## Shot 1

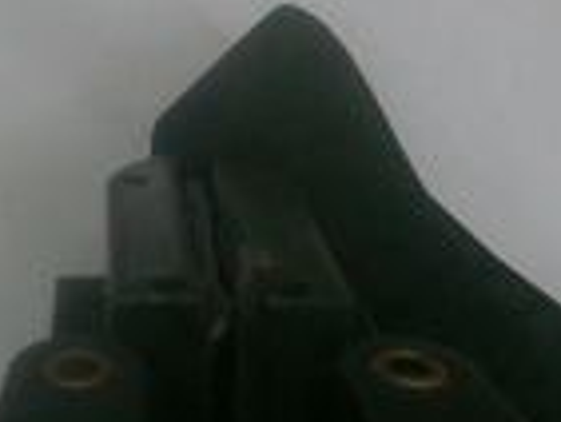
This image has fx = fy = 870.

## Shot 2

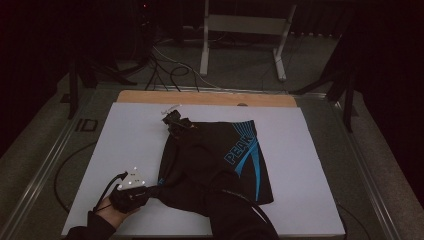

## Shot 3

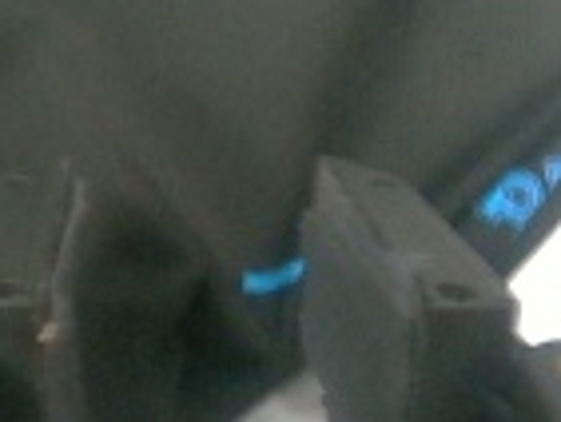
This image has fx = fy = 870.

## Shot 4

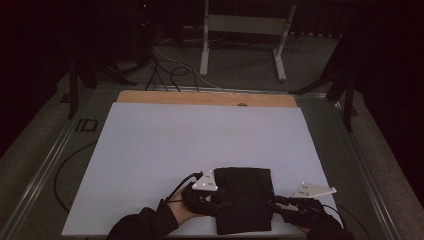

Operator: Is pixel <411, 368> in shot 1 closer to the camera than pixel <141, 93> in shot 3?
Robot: yes
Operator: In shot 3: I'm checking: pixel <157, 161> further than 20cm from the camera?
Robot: no
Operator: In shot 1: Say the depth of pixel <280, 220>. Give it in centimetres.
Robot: approx. 9.4cm
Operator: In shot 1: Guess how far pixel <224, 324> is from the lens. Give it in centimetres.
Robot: approx. 8.4cm
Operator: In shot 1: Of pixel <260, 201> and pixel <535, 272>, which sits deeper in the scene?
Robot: pixel <535, 272>
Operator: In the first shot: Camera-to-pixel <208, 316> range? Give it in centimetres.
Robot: approx. 8.1cm
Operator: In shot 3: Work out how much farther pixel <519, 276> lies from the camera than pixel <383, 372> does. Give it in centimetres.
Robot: approx. 8.6cm
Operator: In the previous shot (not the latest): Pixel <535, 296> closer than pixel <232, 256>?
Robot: no
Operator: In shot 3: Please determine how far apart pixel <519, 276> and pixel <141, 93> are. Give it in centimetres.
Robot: approx. 7.7cm
